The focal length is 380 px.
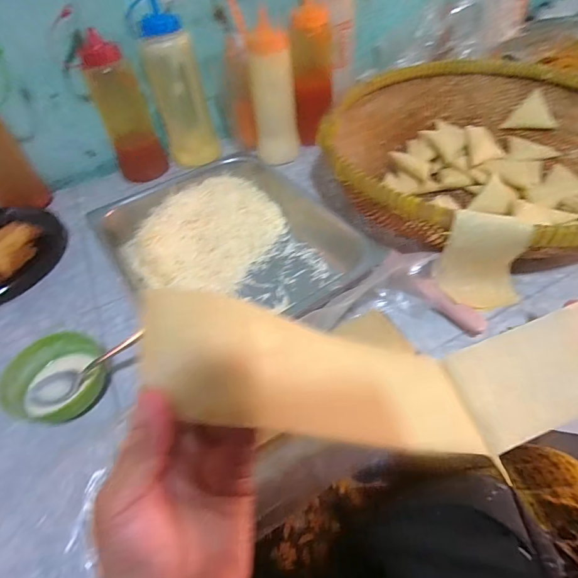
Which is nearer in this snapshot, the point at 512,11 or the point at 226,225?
the point at 226,225

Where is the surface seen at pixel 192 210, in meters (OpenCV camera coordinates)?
(-0.130, -0.105, 0.515)

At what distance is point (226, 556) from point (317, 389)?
0.091 meters

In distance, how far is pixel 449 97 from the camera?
67.8cm

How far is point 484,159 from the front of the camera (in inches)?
22.35

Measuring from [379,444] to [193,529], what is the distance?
104mm

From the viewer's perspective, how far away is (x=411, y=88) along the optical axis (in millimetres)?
664

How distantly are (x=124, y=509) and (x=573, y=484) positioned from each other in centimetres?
52.4

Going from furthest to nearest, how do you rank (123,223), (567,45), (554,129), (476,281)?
(567,45) > (554,129) > (123,223) > (476,281)

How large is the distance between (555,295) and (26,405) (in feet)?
1.954

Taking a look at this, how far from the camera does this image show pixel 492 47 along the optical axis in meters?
0.668

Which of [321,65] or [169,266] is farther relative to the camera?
[321,65]

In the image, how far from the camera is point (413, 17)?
76.5cm

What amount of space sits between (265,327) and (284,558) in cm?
28.4

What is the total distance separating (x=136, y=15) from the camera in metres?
0.555

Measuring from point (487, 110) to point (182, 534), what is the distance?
744 mm

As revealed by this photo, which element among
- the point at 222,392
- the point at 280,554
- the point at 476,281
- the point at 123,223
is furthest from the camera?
the point at 123,223

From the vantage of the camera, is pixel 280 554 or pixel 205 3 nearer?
pixel 280 554

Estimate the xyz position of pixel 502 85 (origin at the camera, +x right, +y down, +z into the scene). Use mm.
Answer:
(361, -344, 646)

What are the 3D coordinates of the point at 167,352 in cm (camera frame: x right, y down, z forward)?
(-5.9, 3.1, 18.7)

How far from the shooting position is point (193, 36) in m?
0.660

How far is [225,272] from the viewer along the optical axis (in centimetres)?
49.6

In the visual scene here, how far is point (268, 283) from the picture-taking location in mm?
491
